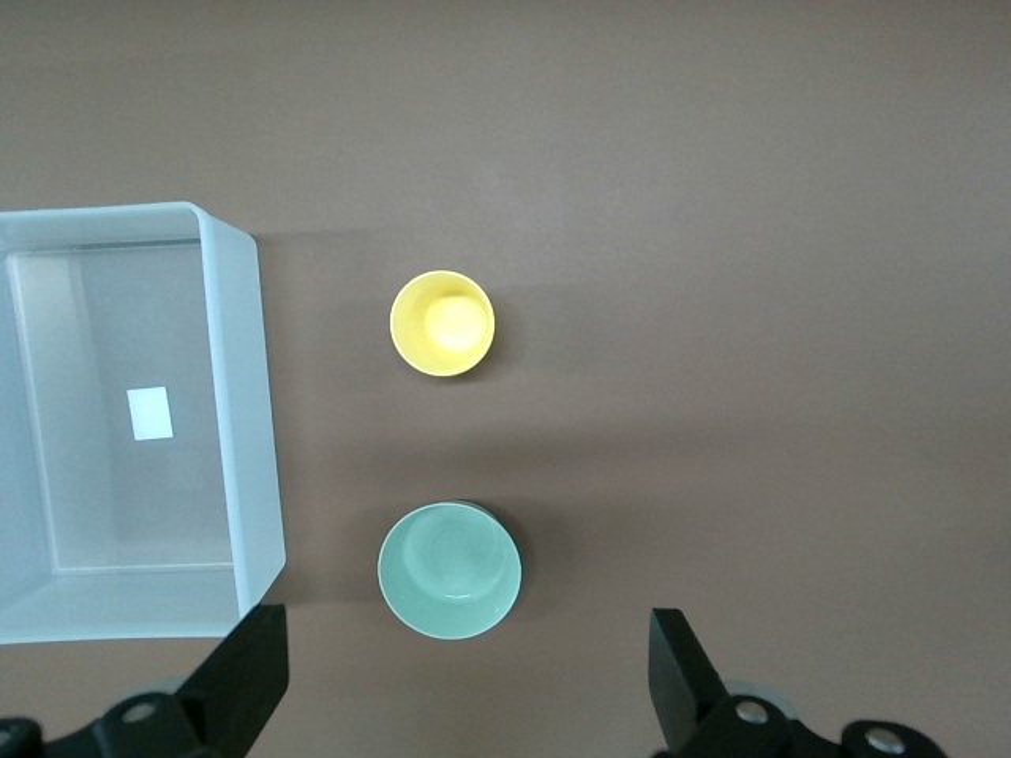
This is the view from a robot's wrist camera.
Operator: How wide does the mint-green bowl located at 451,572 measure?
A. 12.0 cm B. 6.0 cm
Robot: A. 12.0 cm
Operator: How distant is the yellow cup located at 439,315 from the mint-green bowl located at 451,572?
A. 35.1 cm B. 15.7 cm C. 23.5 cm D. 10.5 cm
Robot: C. 23.5 cm
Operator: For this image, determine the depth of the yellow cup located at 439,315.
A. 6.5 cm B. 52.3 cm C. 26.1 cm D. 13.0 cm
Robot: B. 52.3 cm
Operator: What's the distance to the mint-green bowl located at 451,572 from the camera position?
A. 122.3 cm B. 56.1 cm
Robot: B. 56.1 cm
